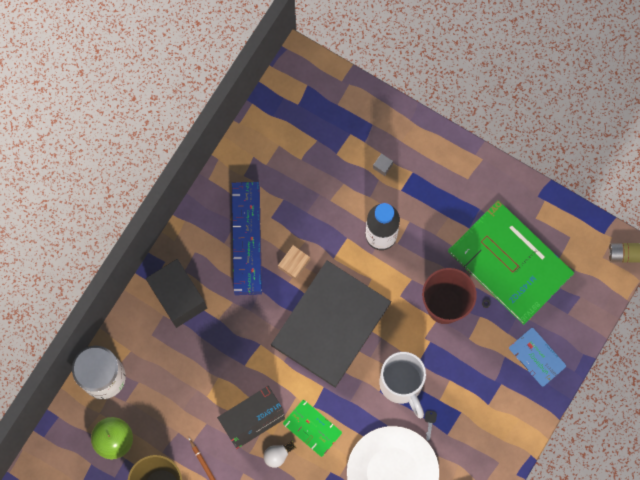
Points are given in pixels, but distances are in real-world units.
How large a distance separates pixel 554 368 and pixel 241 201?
0.591 meters

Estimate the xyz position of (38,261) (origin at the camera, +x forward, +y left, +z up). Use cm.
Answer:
(361.2, 60.4, -4.6)

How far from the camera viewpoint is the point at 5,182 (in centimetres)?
364.9

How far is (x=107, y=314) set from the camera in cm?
281.1

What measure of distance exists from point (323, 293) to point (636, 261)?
20.67 inches

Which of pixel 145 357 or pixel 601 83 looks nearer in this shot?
pixel 145 357

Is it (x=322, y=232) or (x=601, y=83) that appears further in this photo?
(x=601, y=83)

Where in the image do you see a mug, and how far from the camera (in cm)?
[403,380], 278.8 cm

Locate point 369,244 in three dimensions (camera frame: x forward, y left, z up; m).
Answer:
(2.836, -0.083, -0.008)

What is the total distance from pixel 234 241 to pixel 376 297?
254 mm

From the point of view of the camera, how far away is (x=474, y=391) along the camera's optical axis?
2.787 metres

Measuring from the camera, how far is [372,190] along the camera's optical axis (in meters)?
2.860

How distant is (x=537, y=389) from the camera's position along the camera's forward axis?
2.788 meters

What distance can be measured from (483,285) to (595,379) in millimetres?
820

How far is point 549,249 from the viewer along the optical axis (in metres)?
2.822

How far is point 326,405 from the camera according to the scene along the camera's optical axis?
109.61 inches

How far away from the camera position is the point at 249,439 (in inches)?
108.13

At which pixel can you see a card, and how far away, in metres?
(312, 428), 2.775 metres
